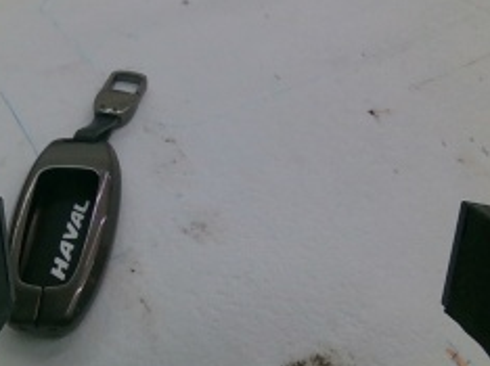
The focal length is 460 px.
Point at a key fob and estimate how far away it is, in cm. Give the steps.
Pixel: (63, 229)
Edges: (23, 189), (117, 209)
Size in pixels = √((117 − 23)² + (209 − 189)²) = 96 px
Real size ≈ 3.9 cm
Depth = focal length × real size ÷ size in pixels = 460 × 3.9 ÷ 96 = 18.7 cm
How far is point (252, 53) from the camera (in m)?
0.284
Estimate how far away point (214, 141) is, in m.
0.226
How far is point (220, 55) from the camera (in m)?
0.281
